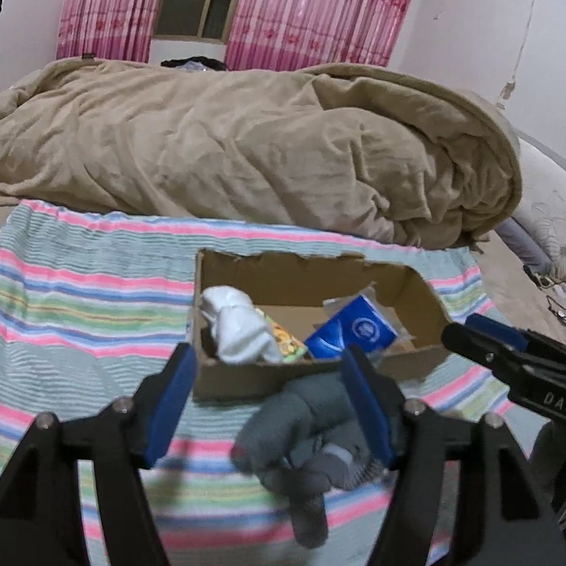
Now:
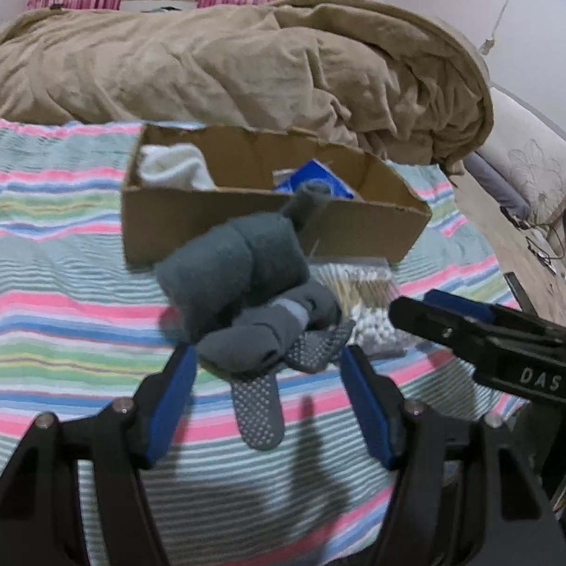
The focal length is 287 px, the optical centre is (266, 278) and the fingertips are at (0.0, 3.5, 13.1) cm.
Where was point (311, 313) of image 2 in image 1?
[356, 456]
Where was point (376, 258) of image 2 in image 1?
[408, 381]
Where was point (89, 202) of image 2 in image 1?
[144, 316]
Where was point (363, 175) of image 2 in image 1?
[402, 287]
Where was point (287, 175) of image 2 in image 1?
[336, 306]
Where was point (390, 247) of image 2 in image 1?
[421, 367]
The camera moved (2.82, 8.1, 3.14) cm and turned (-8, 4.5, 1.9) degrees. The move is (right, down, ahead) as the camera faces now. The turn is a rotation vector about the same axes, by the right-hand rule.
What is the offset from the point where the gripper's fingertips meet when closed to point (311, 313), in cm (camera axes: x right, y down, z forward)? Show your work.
In image 1: (356, 456)
Lens distortion: too large to triangulate
Depth by eye ≈ 16.2 cm
Right of the camera = (x − centre x) × depth / focal length = (311 − 266) × 16.2 / 287 = 2.5 cm
Down from the camera = (y − centre y) × depth / focal length = (313 − 278) × 16.2 / 287 = 2.0 cm
Offset = (right, down, depth) − fingertips = (2.5, 2.0, 16.2) − (0.0, 3.5, 13.1) = (2.5, -1.5, 3.1) cm
Between the fingers? no
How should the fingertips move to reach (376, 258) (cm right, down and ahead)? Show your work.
In image 1: (408, 381)
Lens distortion: too large to triangulate
Depth by eye ≈ 24.8 cm
Right of the camera ≈ 10.0 cm
Down from the camera ≈ -1.8 cm
Offset = (right, down, depth) − fingertips = (10.0, -1.8, 24.8) − (0.0, 3.5, 13.1) = (10.0, -5.3, 11.7) cm
Between the fingers? no
